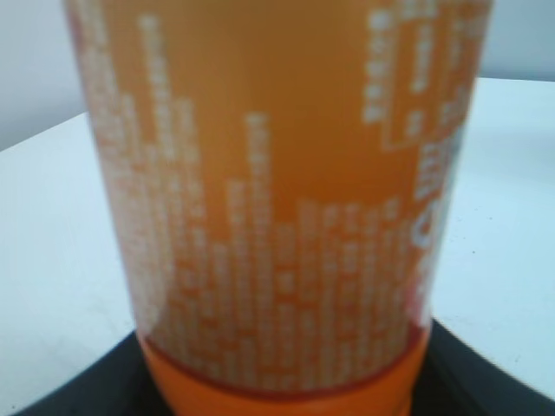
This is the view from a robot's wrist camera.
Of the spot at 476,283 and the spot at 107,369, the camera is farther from the spot at 476,283.
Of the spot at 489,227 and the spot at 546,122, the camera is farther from the spot at 546,122.
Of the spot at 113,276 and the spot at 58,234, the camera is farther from the spot at 58,234.
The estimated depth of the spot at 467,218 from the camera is 266mm.
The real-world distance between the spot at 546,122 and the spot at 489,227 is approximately 189mm.
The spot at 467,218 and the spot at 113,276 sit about 215mm from each other.
